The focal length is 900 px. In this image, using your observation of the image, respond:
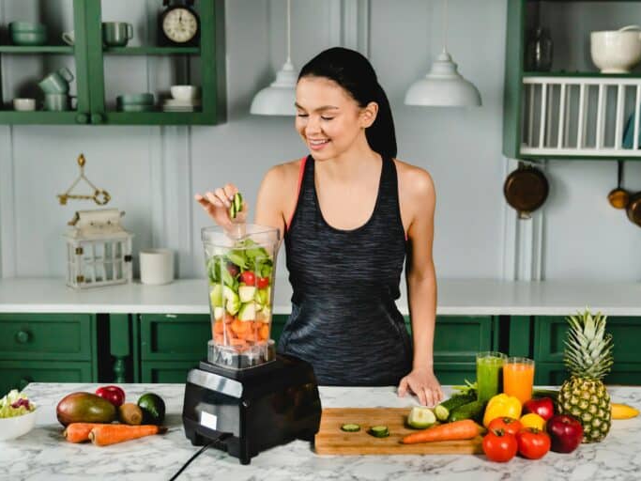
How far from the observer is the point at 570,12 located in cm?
394

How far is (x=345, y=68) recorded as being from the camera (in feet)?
7.46

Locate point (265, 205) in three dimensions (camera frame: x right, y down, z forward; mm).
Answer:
(-154, -98, 2509)

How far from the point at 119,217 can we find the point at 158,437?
2.06m

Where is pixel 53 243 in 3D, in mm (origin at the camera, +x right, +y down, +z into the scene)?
(-1216, 15, 4112)

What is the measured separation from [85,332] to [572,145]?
2.23 m

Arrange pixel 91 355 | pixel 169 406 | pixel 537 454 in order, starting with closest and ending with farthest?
pixel 537 454 → pixel 169 406 → pixel 91 355

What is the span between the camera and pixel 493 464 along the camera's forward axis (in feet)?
6.08

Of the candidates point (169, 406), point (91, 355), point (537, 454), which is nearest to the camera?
point (537, 454)

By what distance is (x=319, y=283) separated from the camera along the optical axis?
248 cm

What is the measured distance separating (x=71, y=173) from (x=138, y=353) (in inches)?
37.9

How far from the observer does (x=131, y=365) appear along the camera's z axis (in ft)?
12.0

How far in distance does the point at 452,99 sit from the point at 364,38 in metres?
0.63

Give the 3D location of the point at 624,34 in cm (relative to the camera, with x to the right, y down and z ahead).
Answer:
(122, -83, 361)

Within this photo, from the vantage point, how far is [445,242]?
161 inches

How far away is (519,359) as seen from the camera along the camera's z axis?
2.11 meters

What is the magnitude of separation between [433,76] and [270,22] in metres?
0.82

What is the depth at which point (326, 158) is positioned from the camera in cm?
226

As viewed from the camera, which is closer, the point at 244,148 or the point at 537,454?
the point at 537,454

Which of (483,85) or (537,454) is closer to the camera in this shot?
(537,454)

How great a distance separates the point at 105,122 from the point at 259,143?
0.70 m

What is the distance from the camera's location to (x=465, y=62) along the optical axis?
3.97m
